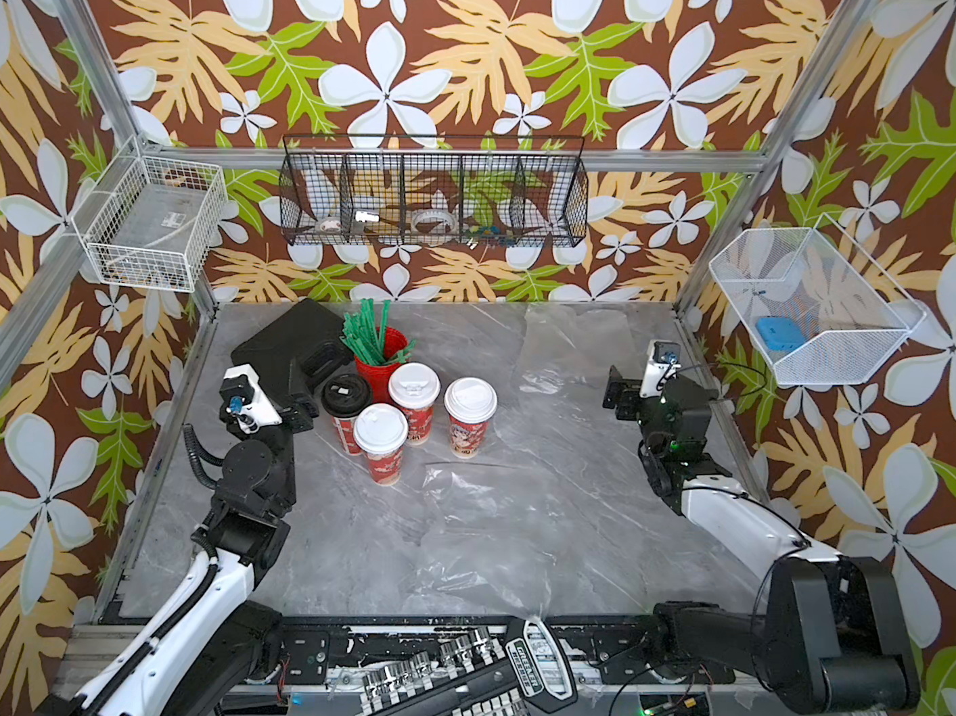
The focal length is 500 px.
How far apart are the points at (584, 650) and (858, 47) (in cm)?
103.5
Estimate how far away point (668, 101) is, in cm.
88.0
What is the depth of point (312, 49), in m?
0.808
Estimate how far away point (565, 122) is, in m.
0.907
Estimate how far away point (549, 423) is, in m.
1.029
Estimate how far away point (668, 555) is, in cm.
86.2
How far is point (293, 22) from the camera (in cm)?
78.4
